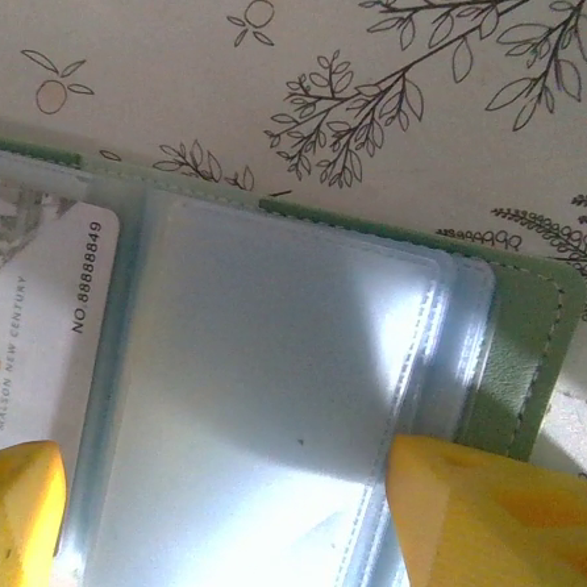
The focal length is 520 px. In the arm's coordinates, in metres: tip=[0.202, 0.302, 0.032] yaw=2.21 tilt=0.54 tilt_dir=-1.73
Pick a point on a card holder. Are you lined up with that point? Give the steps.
Card holder: at (532, 350)
Going straight down, the gripper lands at: (239, 453)
Offset right in the image ≈ 0.051 m
Offset up in the image ≈ 0.021 m
Image right, in the arm's axes = (cos(yaw), sin(yaw)) = (cos(2.21), sin(2.21)) = (-0.597, 0.803)
Image up, in the arm's axes = (-sin(yaw), cos(yaw)) = (-0.803, -0.597)
Move = offset right × image right + offset up × image up = 0.051 × (-0.597, 0.803) + 0.021 × (-0.803, -0.597) = (-0.047, 0.028) m
New position = tip + move = (0.202, 0.302) + (-0.047, 0.028) = (0.155, 0.330) m
Length of the move = √((-0.047)² + 0.028²) = 0.055 m
Lined up (within 0.02 m)? 0.055 ≥ 0.02, so no
